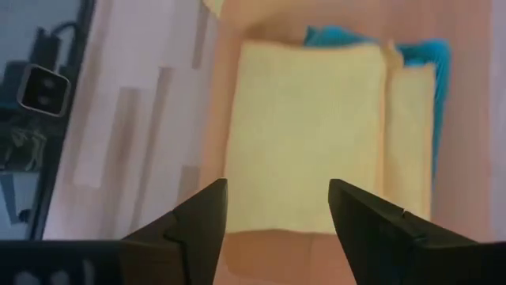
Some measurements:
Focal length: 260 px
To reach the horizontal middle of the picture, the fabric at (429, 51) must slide left.
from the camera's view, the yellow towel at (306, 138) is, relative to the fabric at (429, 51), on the left.
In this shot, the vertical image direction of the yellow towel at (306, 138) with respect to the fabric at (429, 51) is down.
